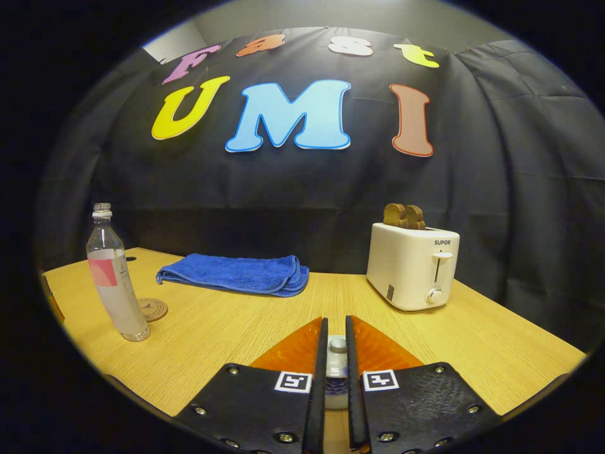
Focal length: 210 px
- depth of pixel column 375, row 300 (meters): 0.36
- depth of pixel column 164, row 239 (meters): 0.58
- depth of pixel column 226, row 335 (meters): 0.23
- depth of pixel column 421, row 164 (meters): 0.49
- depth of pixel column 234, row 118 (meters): 0.50
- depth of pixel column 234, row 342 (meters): 0.22
